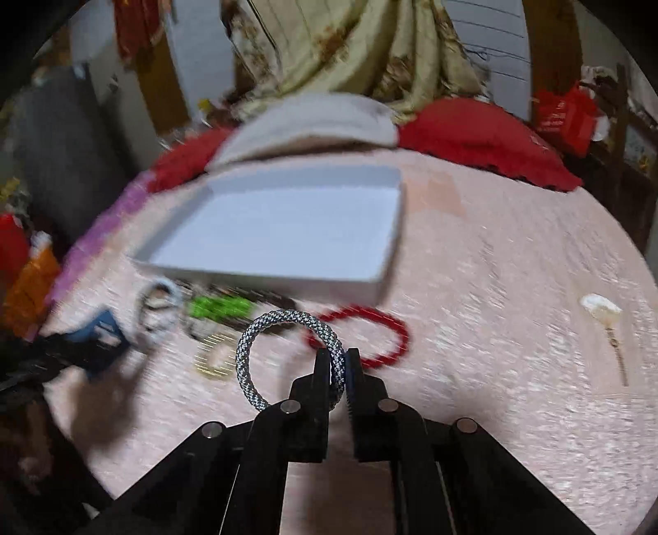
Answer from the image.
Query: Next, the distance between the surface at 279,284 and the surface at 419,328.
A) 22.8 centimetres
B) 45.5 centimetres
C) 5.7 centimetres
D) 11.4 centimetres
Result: D
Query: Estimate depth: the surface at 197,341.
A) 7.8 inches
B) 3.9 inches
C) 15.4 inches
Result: A
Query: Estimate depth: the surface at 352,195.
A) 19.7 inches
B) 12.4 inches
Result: B
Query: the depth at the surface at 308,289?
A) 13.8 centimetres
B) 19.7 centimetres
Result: B
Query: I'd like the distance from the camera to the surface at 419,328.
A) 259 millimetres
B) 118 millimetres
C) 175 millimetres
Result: C
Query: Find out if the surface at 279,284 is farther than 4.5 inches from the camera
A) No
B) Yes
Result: B
